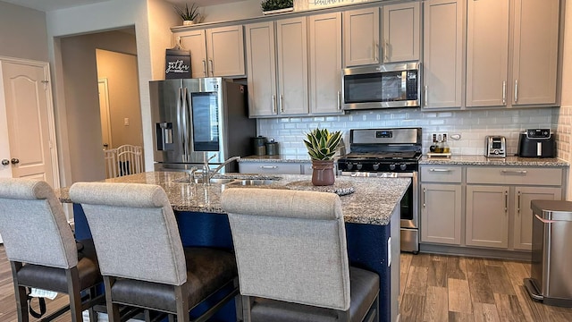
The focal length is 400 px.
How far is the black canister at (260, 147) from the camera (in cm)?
466.8
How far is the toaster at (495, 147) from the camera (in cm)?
377.7
